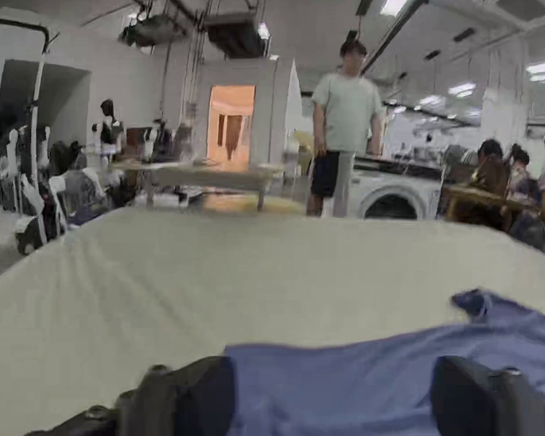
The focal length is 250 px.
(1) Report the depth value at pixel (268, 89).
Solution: Approx. 5.748 meters.
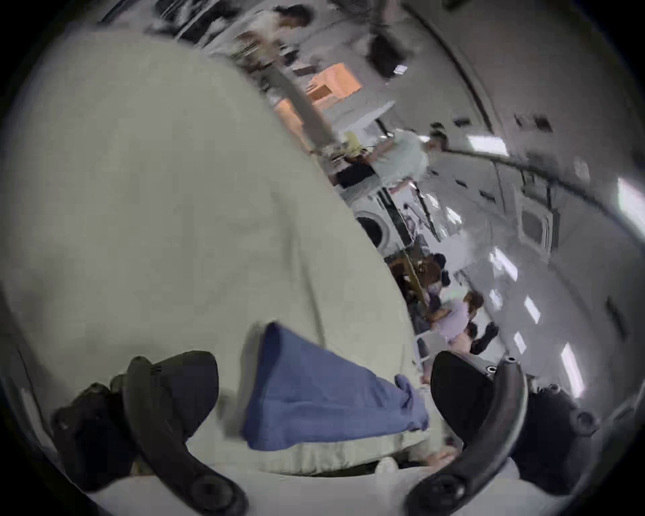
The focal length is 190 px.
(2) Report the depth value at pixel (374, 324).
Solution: Approx. 0.506 meters.
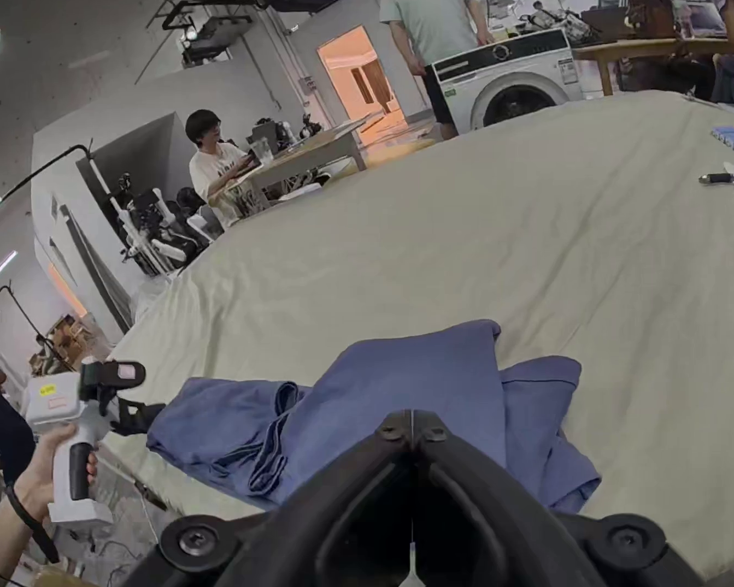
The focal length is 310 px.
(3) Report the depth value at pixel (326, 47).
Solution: Approx. 4.953 meters.
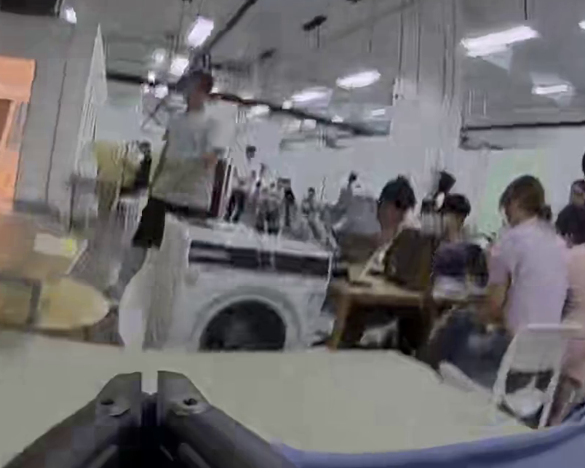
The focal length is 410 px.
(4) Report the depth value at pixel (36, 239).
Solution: Approx. 1.213 meters.
